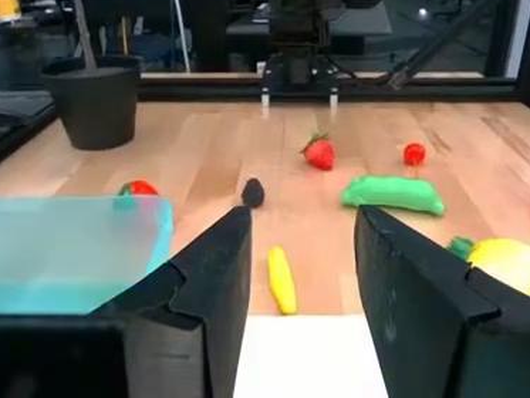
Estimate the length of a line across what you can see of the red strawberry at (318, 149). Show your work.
Physical span ≈ 3.9 cm
Edges: (309, 140), (333, 164)
Apparent span = √((333 − 309)² + (164 − 140)²) = 34 px
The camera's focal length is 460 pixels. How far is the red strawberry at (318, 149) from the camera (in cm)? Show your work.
Distance = focal length × physical span / apparent span = 460 × 3.9 / 34 = 52.8 cm
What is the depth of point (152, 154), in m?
0.571
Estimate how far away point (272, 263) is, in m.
0.358
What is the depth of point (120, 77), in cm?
55.6
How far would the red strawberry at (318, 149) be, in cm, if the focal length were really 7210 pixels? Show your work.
Distance = focal length × physical span / apparent span = 7210 × 3.9 / 34 = 827.0 cm
